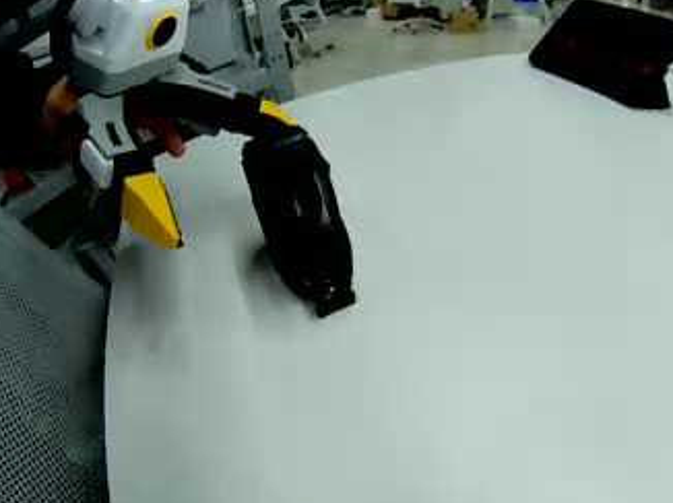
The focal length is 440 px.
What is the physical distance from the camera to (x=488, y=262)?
0.826 ft

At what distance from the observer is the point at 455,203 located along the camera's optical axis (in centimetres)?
30.7

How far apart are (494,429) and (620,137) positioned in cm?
34.3

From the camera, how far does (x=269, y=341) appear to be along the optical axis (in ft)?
0.79

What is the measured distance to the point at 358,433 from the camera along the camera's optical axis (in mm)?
185

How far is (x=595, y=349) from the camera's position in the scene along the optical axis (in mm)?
188

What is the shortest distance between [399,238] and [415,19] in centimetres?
425.4

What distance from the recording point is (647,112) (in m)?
0.40

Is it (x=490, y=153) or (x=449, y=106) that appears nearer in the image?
(x=490, y=153)

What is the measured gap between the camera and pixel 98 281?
1.140 ft

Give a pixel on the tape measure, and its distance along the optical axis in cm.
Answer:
(300,211), 24.6 cm

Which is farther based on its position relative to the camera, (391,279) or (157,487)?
(391,279)

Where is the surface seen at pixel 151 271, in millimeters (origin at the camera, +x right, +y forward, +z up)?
(-149, 329, -11)

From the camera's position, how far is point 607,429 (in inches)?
6.05

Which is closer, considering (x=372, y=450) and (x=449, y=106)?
(x=372, y=450)

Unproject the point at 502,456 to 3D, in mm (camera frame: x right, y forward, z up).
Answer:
(68, 159, -86)

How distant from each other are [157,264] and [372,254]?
17.5 centimetres

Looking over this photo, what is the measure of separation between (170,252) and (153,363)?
0.380 feet
